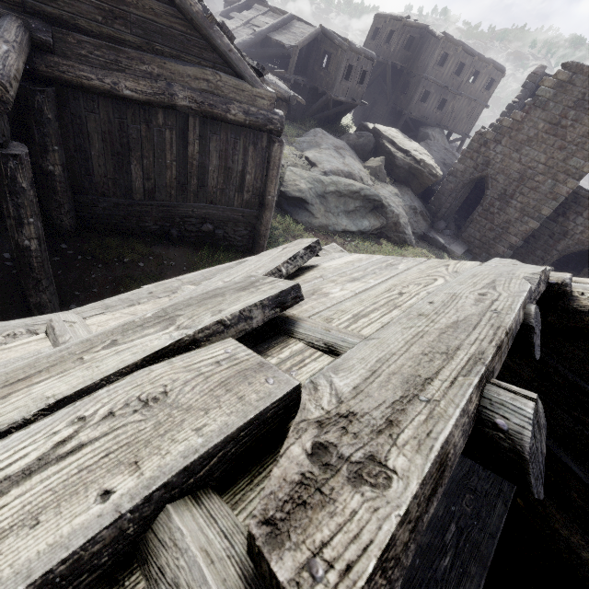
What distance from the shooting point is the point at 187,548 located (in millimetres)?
608

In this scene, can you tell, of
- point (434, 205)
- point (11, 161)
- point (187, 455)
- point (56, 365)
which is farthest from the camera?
point (434, 205)

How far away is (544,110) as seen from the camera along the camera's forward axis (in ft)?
50.6

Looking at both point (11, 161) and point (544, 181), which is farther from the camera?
point (544, 181)

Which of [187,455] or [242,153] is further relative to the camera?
[242,153]

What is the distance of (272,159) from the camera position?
762cm

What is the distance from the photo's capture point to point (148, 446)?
77 centimetres

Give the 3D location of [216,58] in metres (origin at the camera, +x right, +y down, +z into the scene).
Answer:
(-1.58, -4.81, 6.00)

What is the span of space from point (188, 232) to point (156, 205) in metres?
1.08

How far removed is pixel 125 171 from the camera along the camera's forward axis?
663cm

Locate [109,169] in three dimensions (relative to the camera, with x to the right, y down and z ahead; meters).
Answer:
(-4.09, -2.75, 6.49)

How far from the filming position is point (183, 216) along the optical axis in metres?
7.77

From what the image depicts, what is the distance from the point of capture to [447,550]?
5.16 ft

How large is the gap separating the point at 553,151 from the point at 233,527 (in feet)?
72.1

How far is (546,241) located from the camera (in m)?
17.8

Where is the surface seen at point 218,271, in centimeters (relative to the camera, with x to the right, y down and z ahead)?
(-74, -23, 288)

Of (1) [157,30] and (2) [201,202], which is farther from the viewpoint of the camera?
(2) [201,202]

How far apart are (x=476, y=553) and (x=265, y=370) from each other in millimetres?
1687

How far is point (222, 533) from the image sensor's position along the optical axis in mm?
644

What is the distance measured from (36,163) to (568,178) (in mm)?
22174

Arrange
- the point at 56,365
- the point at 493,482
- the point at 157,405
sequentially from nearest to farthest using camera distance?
the point at 157,405 < the point at 56,365 < the point at 493,482

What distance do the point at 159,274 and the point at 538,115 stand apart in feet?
66.8

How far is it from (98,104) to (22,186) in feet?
8.36
